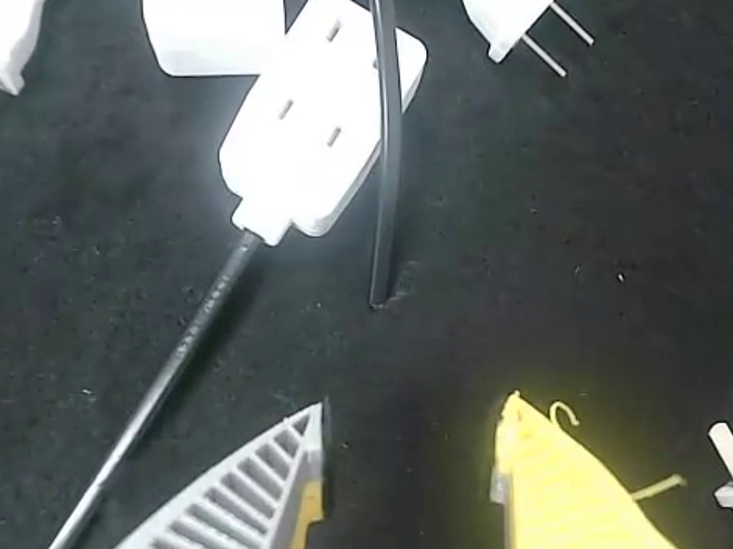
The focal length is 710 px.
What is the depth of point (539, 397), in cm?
17.1
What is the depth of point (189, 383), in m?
0.159
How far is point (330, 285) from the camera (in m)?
0.167
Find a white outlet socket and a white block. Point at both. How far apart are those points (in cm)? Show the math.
White outlet socket: at (319, 112), depth ≈ 15.0 cm
White block: at (210, 11), depth ≈ 15.1 cm
Gap across the image ≈ 3.2 cm
Depth gap = 15.1 - 15.0 = 0.1 cm
Distance = sqrt(gap across the image^2 + depth gap^2) = sqrt(3.2^2 + 0.1^2) = 3.2 cm
